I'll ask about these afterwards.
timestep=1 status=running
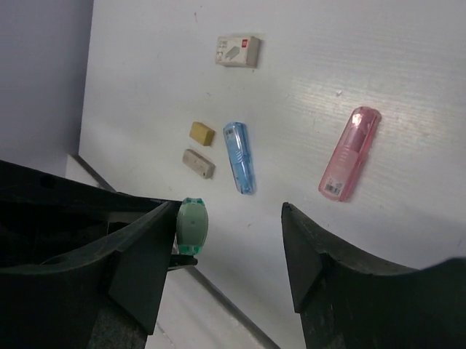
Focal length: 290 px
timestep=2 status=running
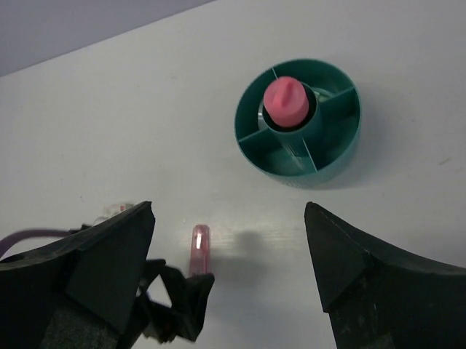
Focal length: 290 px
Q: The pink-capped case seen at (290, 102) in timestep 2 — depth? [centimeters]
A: Approx. 27.3 centimeters
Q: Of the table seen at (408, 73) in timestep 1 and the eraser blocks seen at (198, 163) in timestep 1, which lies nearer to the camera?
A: The table
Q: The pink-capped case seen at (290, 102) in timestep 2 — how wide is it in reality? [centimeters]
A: Approx. 4.3 centimeters
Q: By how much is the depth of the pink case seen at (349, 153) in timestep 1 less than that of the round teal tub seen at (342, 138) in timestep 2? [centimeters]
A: 13.0 centimeters
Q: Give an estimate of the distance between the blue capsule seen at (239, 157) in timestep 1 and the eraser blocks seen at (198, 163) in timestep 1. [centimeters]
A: Approx. 7.6 centimeters
